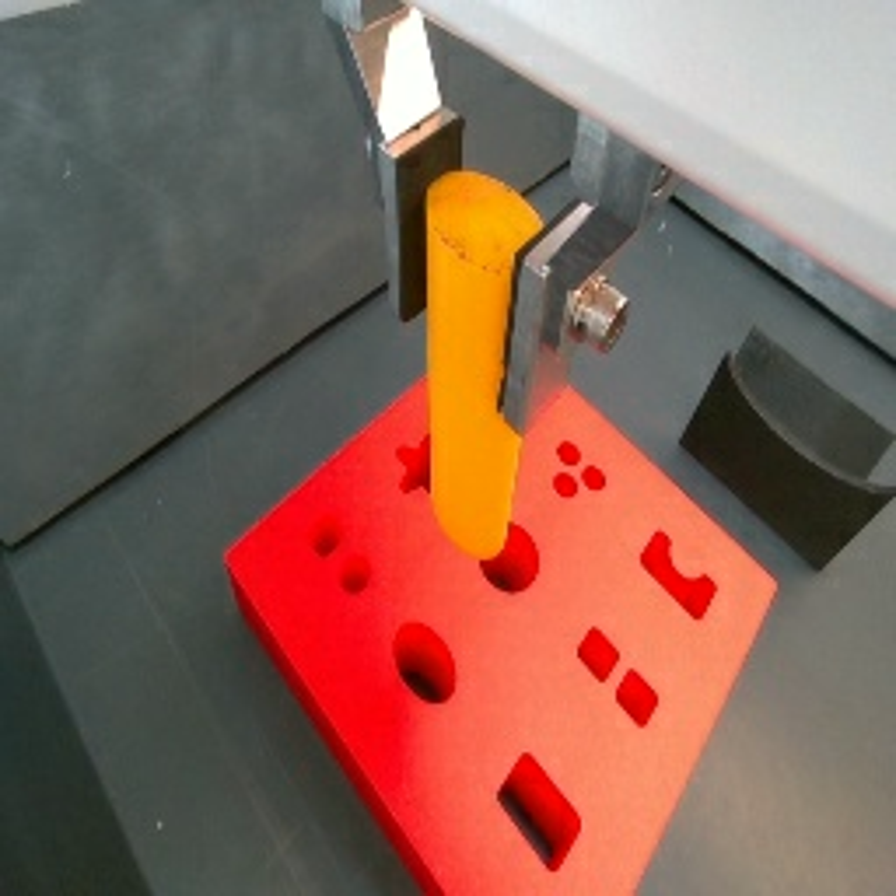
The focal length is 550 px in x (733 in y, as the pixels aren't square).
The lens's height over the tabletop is 31.9 centimeters.
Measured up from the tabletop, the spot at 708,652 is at 4.9 centimeters.
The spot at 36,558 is 0.0 centimeters above the tabletop.
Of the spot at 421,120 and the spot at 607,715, the spot at 607,715 is lower.
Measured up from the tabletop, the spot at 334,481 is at 4.9 centimeters.
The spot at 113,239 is 8.4 centimeters above the tabletop.
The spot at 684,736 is 4.9 centimeters above the tabletop.
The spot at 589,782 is 4.9 centimeters above the tabletop.
